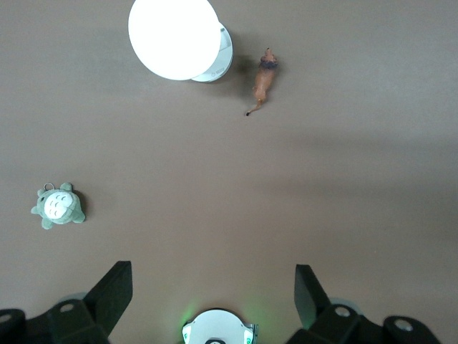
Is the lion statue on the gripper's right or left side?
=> Right.
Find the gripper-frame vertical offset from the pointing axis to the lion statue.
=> Up by 20.7 centimeters.
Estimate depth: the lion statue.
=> 52.0 centimeters.
